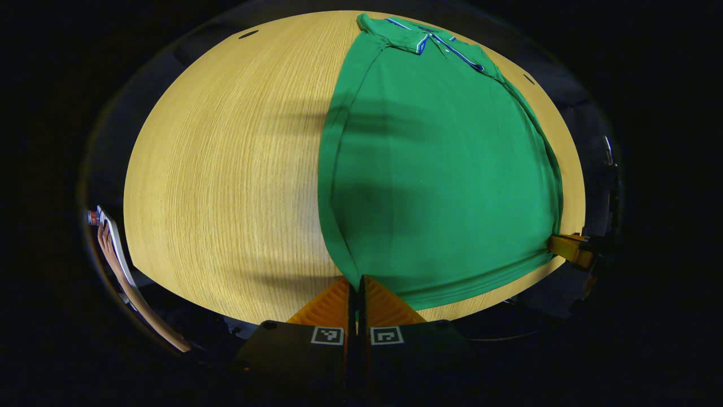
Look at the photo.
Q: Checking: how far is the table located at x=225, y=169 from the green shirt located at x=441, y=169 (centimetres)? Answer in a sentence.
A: In the real scene, the table located at x=225, y=169 and the green shirt located at x=441, y=169 are separated by 18.8 centimetres, point to point.
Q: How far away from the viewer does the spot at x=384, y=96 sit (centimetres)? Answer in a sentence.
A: The camera sees the spot at x=384, y=96 at a depth of 13.1 centimetres.
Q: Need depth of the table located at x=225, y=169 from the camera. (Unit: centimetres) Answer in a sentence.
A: In this image, the depth of the table located at x=225, y=169 is roughly 12.4 centimetres.
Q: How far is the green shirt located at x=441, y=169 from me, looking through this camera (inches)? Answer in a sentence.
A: The range from the camera to the green shirt located at x=441, y=169 is 5.5 inches.
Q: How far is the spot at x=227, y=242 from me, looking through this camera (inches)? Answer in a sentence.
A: The depth of the spot at x=227, y=242 is 5.0 inches.
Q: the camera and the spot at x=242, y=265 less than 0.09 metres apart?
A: nope
